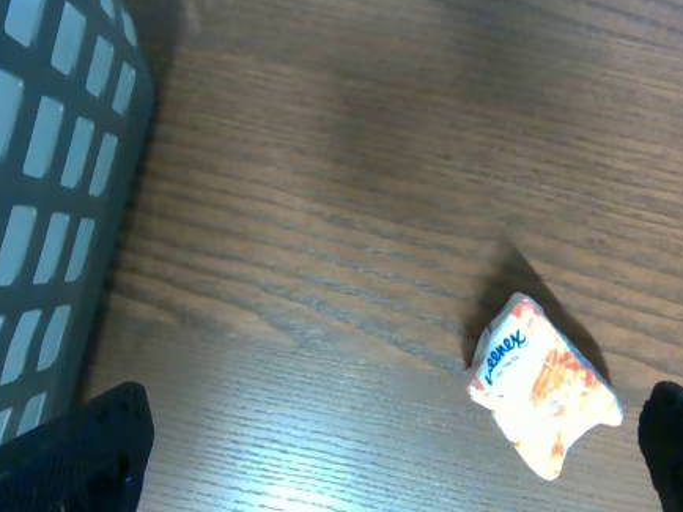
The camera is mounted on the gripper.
How much should the hand move in the plane perpendicular to the gripper's axis to point right at the grey basket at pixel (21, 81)? Measure in cm. Just the number. Count right and down as positive.
(-10.9, -4.6)

How far should I advance the hand so its fingertips are level with the grey basket? Measure in cm. Just the number.
8.2

